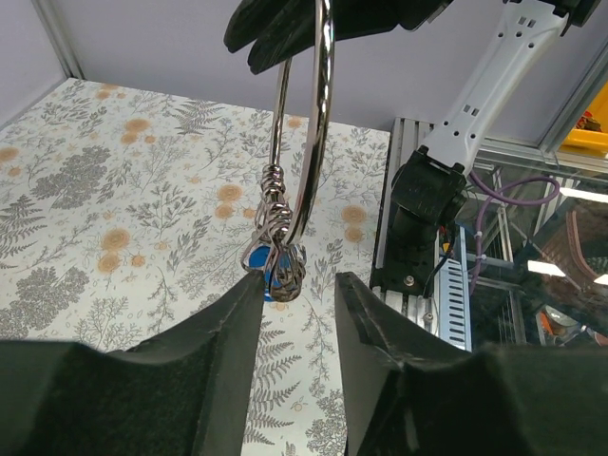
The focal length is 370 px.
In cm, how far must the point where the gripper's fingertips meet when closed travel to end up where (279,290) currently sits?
0.8

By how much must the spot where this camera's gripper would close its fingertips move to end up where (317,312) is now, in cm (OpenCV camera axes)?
(1.8, 8.3, 32.5)

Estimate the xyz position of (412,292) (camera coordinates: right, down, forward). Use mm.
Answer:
(142, 79, 494)

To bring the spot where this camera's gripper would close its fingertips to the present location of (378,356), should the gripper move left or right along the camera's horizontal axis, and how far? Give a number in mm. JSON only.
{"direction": "right", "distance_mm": 17}

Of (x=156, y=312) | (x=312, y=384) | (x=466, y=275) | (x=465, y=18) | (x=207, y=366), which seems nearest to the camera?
(x=207, y=366)

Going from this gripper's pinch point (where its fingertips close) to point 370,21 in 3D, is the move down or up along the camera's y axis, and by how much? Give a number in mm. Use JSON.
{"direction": "up", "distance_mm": 104}

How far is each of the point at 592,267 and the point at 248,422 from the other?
0.530 metres

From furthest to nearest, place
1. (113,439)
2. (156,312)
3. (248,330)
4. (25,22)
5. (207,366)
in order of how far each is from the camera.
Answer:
1. (25,22)
2. (156,312)
3. (248,330)
4. (207,366)
5. (113,439)

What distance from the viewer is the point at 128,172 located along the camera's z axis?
619 mm

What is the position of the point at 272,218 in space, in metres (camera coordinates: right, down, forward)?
(-0.013, -0.006, 0.145)

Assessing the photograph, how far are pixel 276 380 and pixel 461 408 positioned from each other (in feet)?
1.340

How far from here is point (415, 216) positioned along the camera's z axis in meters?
0.479

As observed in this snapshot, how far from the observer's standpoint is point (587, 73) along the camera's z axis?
0.612 meters

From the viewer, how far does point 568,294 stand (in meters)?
0.508

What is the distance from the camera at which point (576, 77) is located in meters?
0.625

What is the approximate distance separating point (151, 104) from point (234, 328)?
77.4 cm

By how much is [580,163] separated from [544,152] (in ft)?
0.215

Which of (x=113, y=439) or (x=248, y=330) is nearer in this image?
(x=113, y=439)

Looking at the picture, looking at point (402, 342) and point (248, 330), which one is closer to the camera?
point (402, 342)

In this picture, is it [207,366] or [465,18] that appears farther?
[465,18]

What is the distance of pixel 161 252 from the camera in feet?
1.706

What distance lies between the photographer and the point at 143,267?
1.648ft

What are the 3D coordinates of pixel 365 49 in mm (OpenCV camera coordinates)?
(108, -335, 671)

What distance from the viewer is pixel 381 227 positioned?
564mm

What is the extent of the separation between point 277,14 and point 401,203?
1.228 feet

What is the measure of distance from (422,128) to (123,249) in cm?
58.8

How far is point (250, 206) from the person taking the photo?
1.913 feet
